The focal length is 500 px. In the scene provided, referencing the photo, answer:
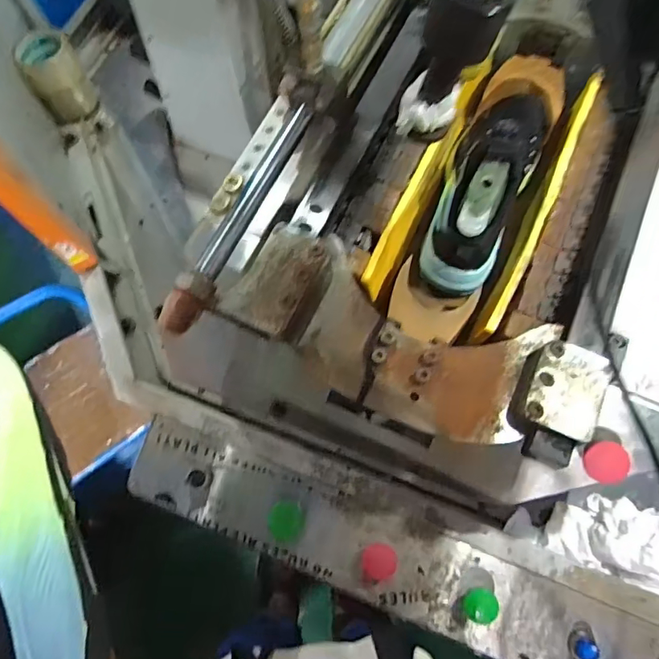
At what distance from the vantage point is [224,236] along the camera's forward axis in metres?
0.50

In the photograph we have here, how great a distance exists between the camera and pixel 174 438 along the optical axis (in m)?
0.65

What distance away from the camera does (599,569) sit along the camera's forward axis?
61.2 centimetres

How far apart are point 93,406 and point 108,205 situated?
0.41 meters

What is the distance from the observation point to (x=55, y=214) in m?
0.69

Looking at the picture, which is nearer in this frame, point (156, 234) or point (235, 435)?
point (235, 435)

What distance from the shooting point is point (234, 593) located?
143.5cm

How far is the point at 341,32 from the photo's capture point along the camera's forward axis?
0.58 meters

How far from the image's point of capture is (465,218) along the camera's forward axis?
516 mm

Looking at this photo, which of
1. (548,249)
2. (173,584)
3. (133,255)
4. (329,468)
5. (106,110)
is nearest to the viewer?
(548,249)

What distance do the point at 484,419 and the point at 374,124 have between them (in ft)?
1.13

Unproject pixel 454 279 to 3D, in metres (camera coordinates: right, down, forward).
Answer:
(0.148, -0.060, 0.597)

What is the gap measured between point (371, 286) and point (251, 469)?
0.28 metres

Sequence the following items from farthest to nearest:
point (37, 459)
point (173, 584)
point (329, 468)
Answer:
point (173, 584), point (329, 468), point (37, 459)

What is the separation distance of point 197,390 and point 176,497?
0.564 ft

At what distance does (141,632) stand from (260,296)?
4.128ft

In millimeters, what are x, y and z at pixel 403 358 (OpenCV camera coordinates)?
(71, 27, 483)

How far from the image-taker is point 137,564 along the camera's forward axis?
137.1 centimetres

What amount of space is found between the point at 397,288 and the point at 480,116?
0.987ft

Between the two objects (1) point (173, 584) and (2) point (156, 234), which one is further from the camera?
(1) point (173, 584)

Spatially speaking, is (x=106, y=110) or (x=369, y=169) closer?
(x=369, y=169)

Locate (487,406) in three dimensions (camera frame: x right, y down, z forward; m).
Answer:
(0.145, 0.071, 0.464)

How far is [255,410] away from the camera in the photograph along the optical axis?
746mm
